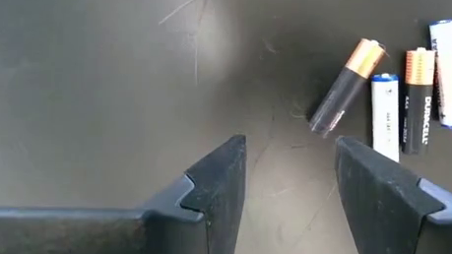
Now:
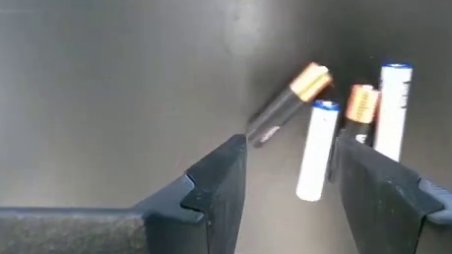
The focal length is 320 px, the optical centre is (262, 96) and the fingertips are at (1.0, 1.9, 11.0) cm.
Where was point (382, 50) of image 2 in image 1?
[424, 11]
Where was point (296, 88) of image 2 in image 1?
[353, 67]
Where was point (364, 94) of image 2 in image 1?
[420, 55]
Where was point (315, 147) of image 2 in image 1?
[384, 120]
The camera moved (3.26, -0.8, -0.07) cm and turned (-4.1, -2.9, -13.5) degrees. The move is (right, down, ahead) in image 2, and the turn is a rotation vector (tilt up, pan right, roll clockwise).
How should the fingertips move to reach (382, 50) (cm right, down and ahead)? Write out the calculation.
Same point in image 1: (424, 11)
Lens distortion: small
Without the rotation = (424, 11) rotated by (4.1, 2.9, 13.5) degrees = (467, 28)
Parallax in x = 467 - 382 = 85 px
Pixels from centre = 467 - 262 = 205 px
Depth = (focal length * move right - pixels from centre * move ahead) / parallax = (320 * 3.26 - 205 * (-0.07)) / 85 = (1043.2 - (-14.35)) / 85 = 1057.55 / 85 = 12.4 cm
Right of the camera = (x - centre x) * depth / focal length = (382 - 262) * 12.4 / 320 = 4.7 cm
Down from the camera = (y - centre y) * depth / focal length = (50 - 96) * 12.4 / 320 = -1.8 cm
Offset = (right, down, depth) - fingertips = (4.7, -1.8, 12.4) - (1.0, 1.9, 11.0) = (3.7, -3.7, 1.4) cm
Between the fingers? no
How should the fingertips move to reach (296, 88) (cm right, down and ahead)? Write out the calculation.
Same point in image 1: (353, 67)
Lens distortion: small
Without the rotation = (353, 67) rotated by (4.1, 2.9, 13.5) degrees = (378, 68)
Parallax in x = 378 - 296 = 82 px
Pixels from centre = 378 - 262 = 116 px
Depth = (focal length * move right - pixels from centre * move ahead) / parallax = (320 * 3.26 - 116 * (-0.07)) / 82 = (1043.2 - (-8.12)) / 82 = 1051.32 / 82 = 12.8 cm
Right of the camera = (x - centre x) * depth / focal length = (296 - 262) * 12.8 / 320 = 1.4 cm
Down from the camera = (y - centre y) * depth / focal length = (88 - 96) * 12.8 / 320 = -0.3 cm
Offset = (right, down, depth) - fingertips = (1.4, -0.3, 12.8) - (1.0, 1.9, 11.0) = (0.4, -2.2, 1.8) cm
Between the fingers? no
